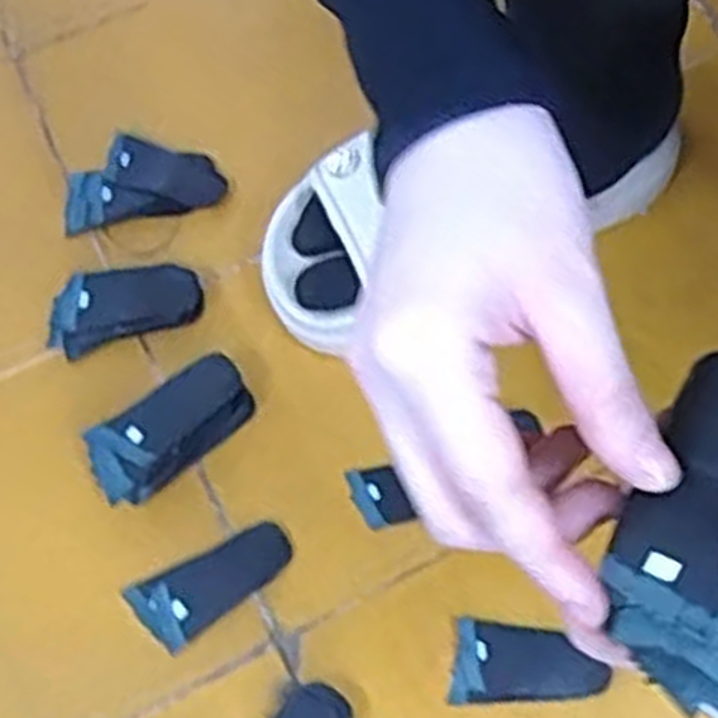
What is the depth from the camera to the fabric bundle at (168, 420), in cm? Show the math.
Edges: (95, 481), (246, 385)
Physical size parallel to the image plane ≈ 9.5 cm
Size in the image = √((246 - 95)² + (481 - 385)²) = 179 px
Focal length ≈ 1090 px
Distance = focal length · physical size / size in the image = 1090 · 9.5 / 179 = 57.8 cm
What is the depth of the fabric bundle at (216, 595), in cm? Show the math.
Edges: (143, 628), (278, 526)
Physical size parallel to the image plane ≈ 8.6 cm
Size in the image = √((278 - 143)² + (628 - 526)²) = 169 px
Distance = focal length · physical size / size in the image = 1090 · 8.6 / 169 = 55.5 cm
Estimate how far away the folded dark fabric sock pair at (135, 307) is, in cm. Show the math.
Edges: (48, 326), (199, 278)
Physical size parallel to the image plane ≈ 8.9 cm
Size in the image = √((199 - 48)² + (326 - 278)²) = 158 px
Distance = focal length · physical size / size in the image = 1090 · 8.9 / 158 = 61.4 cm
